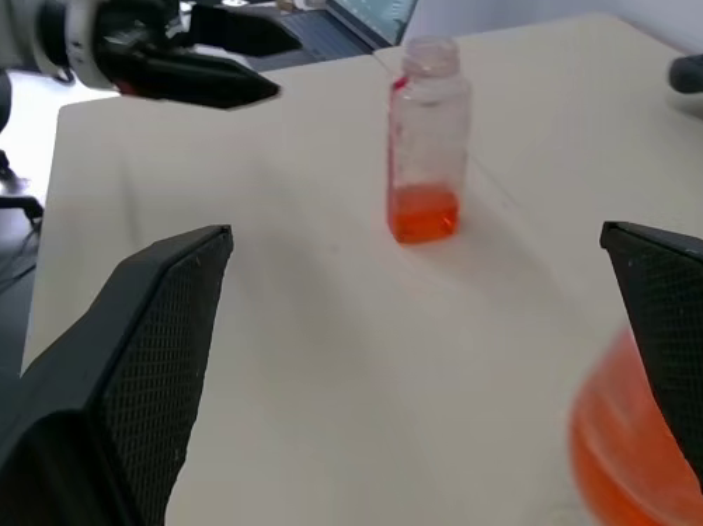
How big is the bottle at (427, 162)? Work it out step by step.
Actual size ≈ 15.4 cm
Edge pixels: (424, 239), (432, 38)
Size in pixels = sqrt((432 - 424)^2 + (239 - 38)^2) = 201 px
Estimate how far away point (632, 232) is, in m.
0.096
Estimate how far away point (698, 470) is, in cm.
7.5
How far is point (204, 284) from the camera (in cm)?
8.7
